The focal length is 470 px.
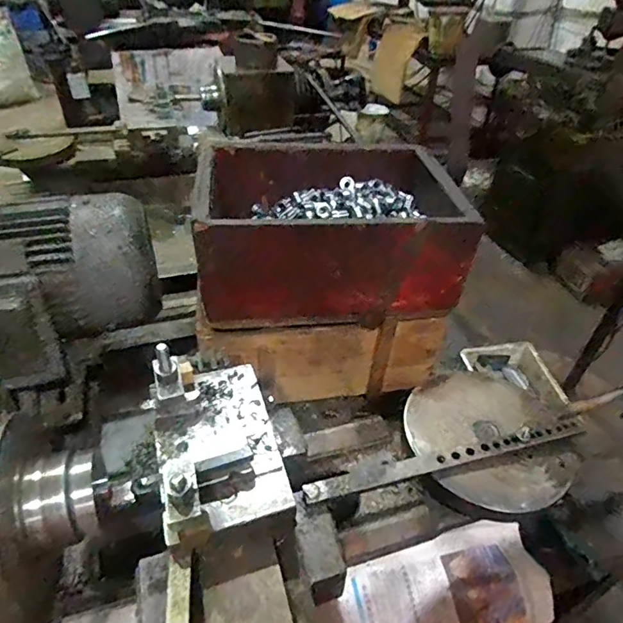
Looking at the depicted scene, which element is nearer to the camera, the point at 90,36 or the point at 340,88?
the point at 340,88

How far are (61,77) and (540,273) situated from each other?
261.5 centimetres

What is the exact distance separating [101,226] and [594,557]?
29.31 inches

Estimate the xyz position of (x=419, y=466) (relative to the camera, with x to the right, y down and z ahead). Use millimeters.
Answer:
(114, 165, 503)

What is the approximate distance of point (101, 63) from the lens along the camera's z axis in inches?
94.81

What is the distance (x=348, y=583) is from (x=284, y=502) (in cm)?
17.5

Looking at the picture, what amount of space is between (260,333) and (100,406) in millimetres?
631

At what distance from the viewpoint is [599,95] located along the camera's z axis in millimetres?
1742

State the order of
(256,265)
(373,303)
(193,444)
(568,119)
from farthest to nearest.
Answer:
(568,119)
(373,303)
(256,265)
(193,444)

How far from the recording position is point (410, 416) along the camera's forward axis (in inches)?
22.05

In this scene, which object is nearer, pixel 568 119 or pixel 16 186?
pixel 16 186

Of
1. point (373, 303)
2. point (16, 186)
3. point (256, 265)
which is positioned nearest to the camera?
point (256, 265)

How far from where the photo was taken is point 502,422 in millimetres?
570

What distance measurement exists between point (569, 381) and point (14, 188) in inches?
75.09

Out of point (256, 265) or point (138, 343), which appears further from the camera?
point (138, 343)

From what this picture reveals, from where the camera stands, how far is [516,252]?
8.113 feet

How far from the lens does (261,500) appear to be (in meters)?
0.425

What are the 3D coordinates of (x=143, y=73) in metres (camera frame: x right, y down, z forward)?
(-0.879, -1.244, 2.480)

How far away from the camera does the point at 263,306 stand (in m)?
0.618

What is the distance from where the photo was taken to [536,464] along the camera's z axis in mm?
526

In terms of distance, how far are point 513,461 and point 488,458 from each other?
0.098 ft

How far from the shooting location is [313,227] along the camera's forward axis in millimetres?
549

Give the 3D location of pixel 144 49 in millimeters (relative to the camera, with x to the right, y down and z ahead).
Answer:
(-856, -1342, 2434)
